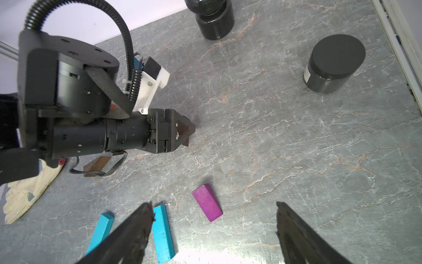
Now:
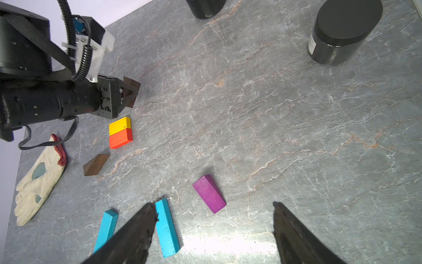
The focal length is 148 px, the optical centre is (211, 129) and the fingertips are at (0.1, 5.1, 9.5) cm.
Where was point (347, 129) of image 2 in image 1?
[335, 151]
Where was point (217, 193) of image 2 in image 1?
[215, 202]
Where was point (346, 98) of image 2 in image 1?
[335, 123]
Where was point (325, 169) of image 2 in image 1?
[315, 186]
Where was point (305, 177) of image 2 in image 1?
[297, 192]
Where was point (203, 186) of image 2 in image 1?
[202, 195]
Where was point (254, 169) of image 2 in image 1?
[251, 181]
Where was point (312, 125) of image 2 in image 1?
[305, 145]
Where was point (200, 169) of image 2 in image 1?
[199, 178]
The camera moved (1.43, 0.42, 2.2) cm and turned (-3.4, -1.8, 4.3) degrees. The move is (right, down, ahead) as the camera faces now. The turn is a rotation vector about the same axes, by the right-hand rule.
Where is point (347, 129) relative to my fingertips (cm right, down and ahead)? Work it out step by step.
Same point in image 1: (335, 151)
Lens distortion: small
With the camera's turn undone = (335, 151) rotated by (3.4, 1.8, -4.3) degrees = (343, 133)
Disparity in x = 343 - 347 = -4 px, too small to triangulate
Depth by eye ≈ 22.3 cm
Right of the camera = (x - centre x) · depth / focal length = (347 - 211) · 22.3 / 148 = 20.5 cm
Down from the camera = (y - centre y) · depth / focal length = (129 - 129) · 22.3 / 148 = 0.0 cm
Offset = (right, down, depth) - fingertips = (20.5, 0.0, 22.3) - (0.1, 5.1, 9.5) = (20.4, -5.1, 12.8) cm
If I closed now, would that point be between the fingertips? no
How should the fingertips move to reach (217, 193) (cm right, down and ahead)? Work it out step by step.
Same point in image 1: (215, 202)
Lens distortion: small
With the camera's turn undone = (215, 202) rotated by (3.4, 1.8, -4.3) degrees = (224, 191)
Disparity in x = 224 - 217 = 7 px, too small to triangulate
Depth by eye ≈ 26.1 cm
Right of the camera ≈ 1.2 cm
Down from the camera ≈ 10.6 cm
Offset = (right, down, depth) - fingertips = (1.2, 10.6, 26.1) - (0.1, 5.1, 9.5) = (1.1, 5.5, 16.6) cm
If I closed now, would that point be between the fingertips? no
